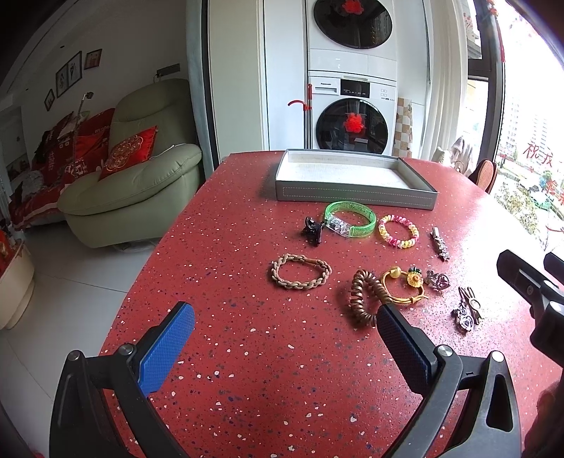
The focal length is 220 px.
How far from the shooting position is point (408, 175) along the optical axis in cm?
41.2

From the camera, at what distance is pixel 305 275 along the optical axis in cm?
22.6

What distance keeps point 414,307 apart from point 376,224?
0.486 ft

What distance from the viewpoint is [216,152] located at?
43.49 inches

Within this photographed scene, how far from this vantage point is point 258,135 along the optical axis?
103.7 cm

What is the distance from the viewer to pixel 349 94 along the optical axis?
3.568 feet

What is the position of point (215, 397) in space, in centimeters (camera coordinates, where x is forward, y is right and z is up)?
(12.5, -5.1, -11.6)

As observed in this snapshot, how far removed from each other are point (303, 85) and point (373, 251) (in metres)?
1.302

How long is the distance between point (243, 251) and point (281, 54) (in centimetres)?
136.8

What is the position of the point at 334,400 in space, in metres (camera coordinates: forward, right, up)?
(0.118, 0.035, -0.110)

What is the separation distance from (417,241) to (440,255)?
1.53 inches

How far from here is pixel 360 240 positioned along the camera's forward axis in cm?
26.6

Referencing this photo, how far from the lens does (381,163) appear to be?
480mm

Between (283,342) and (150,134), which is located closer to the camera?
(283,342)

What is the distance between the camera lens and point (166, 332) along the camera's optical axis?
78 millimetres

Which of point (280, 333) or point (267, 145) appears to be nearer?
point (280, 333)

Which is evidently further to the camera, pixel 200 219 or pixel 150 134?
pixel 150 134
